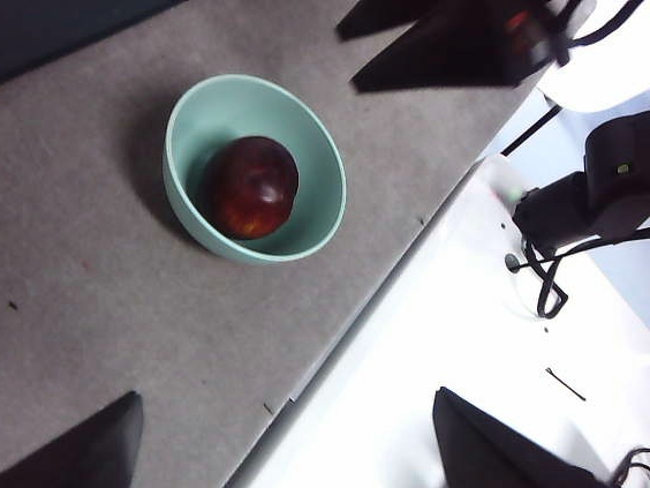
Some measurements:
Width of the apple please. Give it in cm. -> About 6.2 centimetres across.
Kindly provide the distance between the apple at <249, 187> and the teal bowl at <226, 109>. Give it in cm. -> Around 7.0 centimetres.
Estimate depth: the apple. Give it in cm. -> About 30.8 centimetres from the camera.
